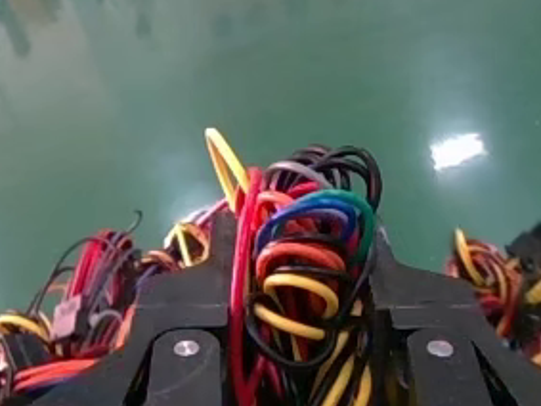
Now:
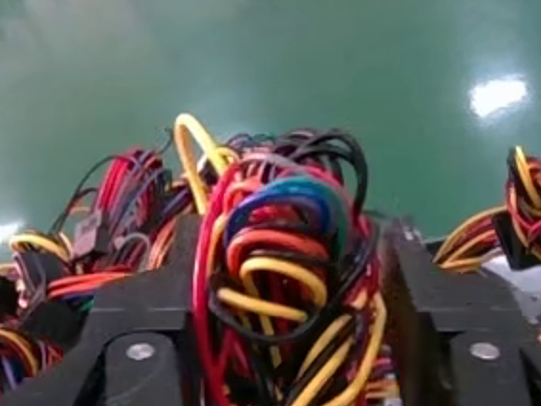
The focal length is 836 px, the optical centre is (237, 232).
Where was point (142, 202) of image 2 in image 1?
[115, 280]
